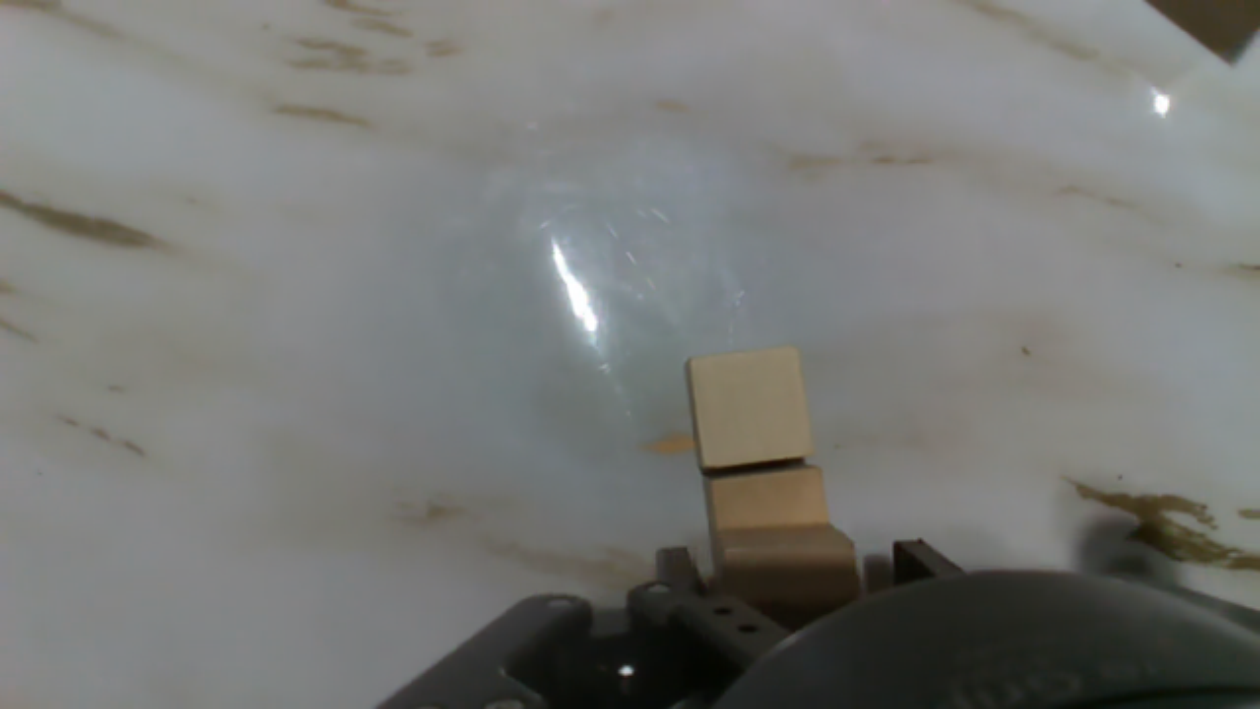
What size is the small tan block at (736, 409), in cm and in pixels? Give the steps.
Actual size ≈ 3.0 cm
Edge pixels: (692, 415), (805, 400)
Size in pixels = sqrt((805 - 692)^2 + (415 - 400)^2) = 114 px
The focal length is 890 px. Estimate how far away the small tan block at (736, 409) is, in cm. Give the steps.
Depth = focal length * actual size / size in pixels = 890 * 3.0 / 114 = 23.4 cm
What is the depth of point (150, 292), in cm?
26.9
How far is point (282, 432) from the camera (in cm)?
26.5
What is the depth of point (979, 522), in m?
0.26
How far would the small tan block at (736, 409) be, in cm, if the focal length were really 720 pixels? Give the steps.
Depth = focal length * actual size / size in pixels = 720 * 3.0 / 114 = 18.9 cm
